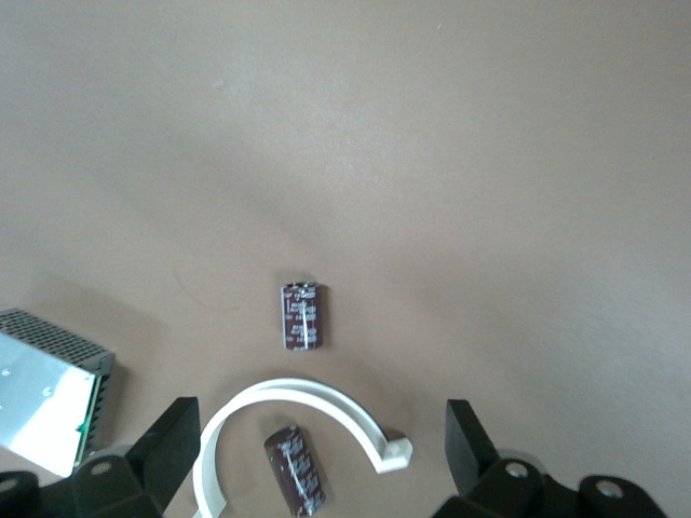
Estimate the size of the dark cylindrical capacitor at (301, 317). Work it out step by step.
True size ≈ 5.0 cm
Edge pixels: (300, 282), (302, 351)
Size in pixels = √((302 − 300)² + (351 − 282)²) = 69 px
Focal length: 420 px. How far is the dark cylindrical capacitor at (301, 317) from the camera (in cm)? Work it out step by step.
Distance from the camera = focal length × true size ÷ size in pixels = 420 × 5.0 ÷ 69 = 30.4 cm
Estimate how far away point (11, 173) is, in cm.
36.0
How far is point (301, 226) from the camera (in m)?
0.320
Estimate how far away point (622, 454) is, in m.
0.297
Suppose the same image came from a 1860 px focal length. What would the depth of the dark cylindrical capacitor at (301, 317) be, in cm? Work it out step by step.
Distance from the camera = focal length × true size ÷ size in pixels = 1860 × 5.0 ÷ 69 = 134.8 cm
